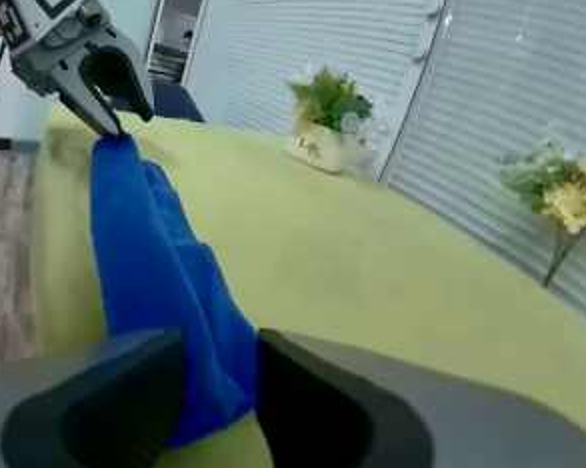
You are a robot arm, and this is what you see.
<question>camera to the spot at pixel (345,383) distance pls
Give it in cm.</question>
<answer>about 7.6 centimeters</answer>
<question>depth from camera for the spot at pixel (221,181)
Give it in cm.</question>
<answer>about 34.9 centimeters</answer>
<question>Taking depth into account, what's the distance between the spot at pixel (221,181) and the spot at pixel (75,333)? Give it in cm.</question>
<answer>about 25.7 centimeters</answer>
